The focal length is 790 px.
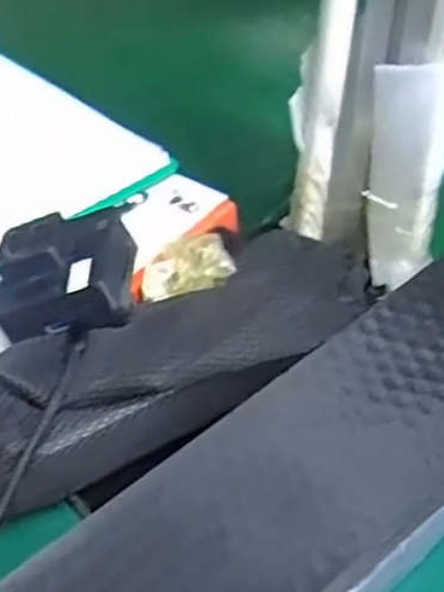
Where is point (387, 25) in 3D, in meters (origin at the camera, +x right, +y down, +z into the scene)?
(0.093, -0.149, 0.452)

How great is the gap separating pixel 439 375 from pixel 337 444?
79 millimetres

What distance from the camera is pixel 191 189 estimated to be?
1.905 ft

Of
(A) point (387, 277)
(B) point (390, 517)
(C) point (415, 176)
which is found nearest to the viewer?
(B) point (390, 517)

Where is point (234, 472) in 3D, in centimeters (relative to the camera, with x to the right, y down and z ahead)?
(0.6, 8.5, 37.3)

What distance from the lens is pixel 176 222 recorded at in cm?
56.0

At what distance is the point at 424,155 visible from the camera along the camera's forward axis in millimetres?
471

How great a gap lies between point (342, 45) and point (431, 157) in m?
0.084

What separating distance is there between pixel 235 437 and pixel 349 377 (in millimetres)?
78

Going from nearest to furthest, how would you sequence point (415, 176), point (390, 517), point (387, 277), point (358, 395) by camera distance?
point (390, 517), point (358, 395), point (415, 176), point (387, 277)

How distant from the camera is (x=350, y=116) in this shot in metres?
0.498

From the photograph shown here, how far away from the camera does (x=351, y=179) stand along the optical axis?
0.524m

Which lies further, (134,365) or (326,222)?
(326,222)

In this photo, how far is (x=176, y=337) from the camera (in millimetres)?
419

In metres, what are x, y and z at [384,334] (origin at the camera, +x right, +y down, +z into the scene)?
(0.094, 0.023, 0.455)

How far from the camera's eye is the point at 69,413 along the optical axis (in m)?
0.397

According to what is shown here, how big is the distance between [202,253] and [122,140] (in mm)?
167

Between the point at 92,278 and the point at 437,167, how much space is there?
0.719ft

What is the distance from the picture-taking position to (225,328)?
16.95 inches

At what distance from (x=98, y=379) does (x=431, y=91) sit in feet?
0.800

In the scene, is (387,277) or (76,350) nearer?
(76,350)

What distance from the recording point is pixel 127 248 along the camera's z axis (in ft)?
1.567
